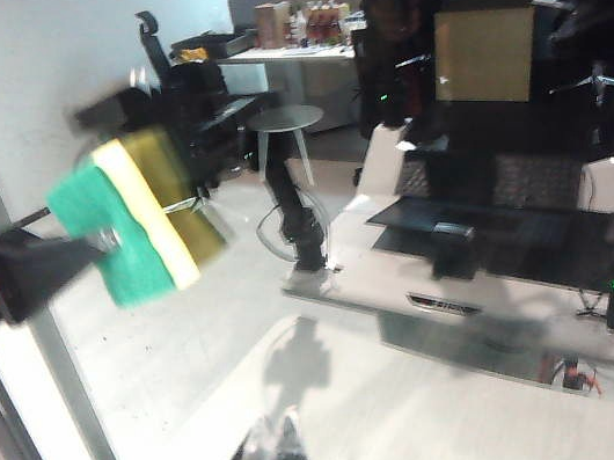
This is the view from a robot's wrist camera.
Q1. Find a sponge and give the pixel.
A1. (132,223)

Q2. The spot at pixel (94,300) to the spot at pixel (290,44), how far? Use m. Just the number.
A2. 2.32

